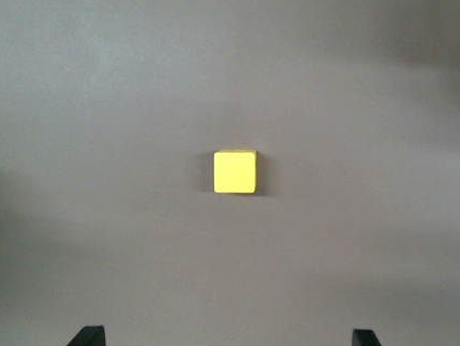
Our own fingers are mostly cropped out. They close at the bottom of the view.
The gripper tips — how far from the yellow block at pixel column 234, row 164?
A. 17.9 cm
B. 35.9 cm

B.

